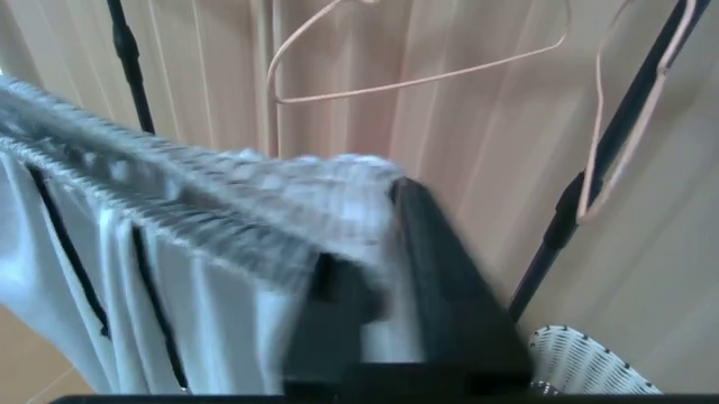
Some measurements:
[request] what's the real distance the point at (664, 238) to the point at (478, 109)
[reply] 40.6 centimetres.
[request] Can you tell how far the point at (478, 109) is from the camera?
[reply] 67.3 centimetres.
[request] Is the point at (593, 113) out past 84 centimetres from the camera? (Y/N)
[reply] N.
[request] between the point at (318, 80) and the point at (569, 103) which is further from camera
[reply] The point at (318, 80).
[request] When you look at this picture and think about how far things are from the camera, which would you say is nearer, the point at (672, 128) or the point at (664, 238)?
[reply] The point at (672, 128).
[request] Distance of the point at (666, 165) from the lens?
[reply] 59.1 centimetres.
